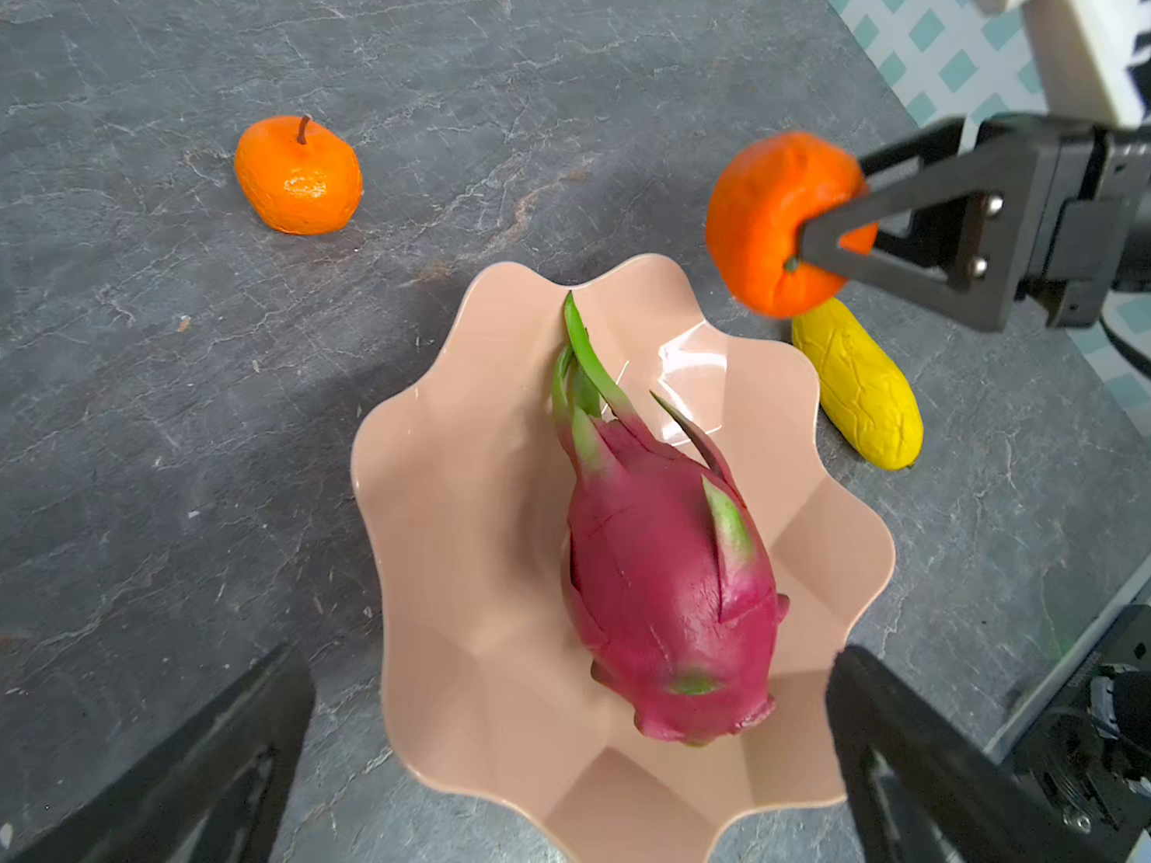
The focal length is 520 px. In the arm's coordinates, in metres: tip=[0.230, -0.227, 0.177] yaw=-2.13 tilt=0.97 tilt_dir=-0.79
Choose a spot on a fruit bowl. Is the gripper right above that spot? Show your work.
Fruit bowl: pixel (503, 722)
Going straight down, the gripper lands at: (457, 674)
Error right in the picture ≈ 0.020 m
Error up in the picture ≈ -0.016 m
Picture right, in the arm's axes = (cos(yaw), sin(yaw)) = (cos(-2.13), sin(-2.13)) = (-0.531, -0.848)
Picture up, in the arm's axes = (-sin(yaw), cos(yaw)) = (0.848, -0.531)
Move = error right · picture right + error up · picture up = 0.020 · (-0.531, -0.848) + (-0.016) · (0.848, -0.531) = (-0.024, -0.008) m
Goal = tip + move = (0.230, -0.227) + (-0.024, -0.008) = (0.206, -0.235) m
Distance to move = √((-0.024)² + (-0.008)²) = 0.025 m
Lined up (within 0.02 m)? 0.025 ≥ 0.02, so no
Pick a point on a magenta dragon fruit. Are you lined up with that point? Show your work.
Magenta dragon fruit: pixel (668, 582)
Going straight down, the gripper lands at: (457, 674)
Error right in the picture ≈ 0.066 m
Error up in the picture ≈ 0.027 m
Picture right, in the arm's axes = (cos(yaw), sin(yaw)) = (cos(-2.13), sin(-2.13)) = (-0.531, -0.848)
Picture up, in the arm's axes = (-sin(yaw), cos(yaw)) = (0.848, -0.531)
Move = error right · picture right + error up · picture up = 0.066 · (-0.531, -0.848) + 0.027 · (0.848, -0.531) = (-0.012, -0.070) m
Goal = tip + move = (0.230, -0.227) + (-0.012, -0.070) = (0.218, -0.297) m
Distance to move = √((-0.012)² + (-0.070)²) = 0.071 m
Lined up (within 0.02 m)? 0.071 ≥ 0.02, so no
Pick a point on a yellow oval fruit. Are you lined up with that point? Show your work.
Yellow oval fruit: pixel (870, 405)
Going straight down, the gripper lands at: (457, 674)
Error right in the picture ≈ 0.255 m
Error up in the picture ≈ 0.141 m
Picture right, in the arm's axes = (cos(yaw), sin(yaw)) = (cos(-2.13), sin(-2.13)) = (-0.531, -0.848)
Picture up, in the arm's axes = (-sin(yaw), cos(yaw)) = (0.848, -0.531)
Move = error right · picture right + error up · picture up = 0.255 · (-0.531, -0.848) + 0.141 · (0.848, -0.531) = (-0.016, -0.291) m
Goal = tip + move = (0.230, -0.227) + (-0.016, -0.291) = (0.214, -0.518) m
Distance to move = √((-0.016)² + (-0.291)²) = 0.291 m
Lined up (within 0.02 m)? 0.291 ≥ 0.02, so no
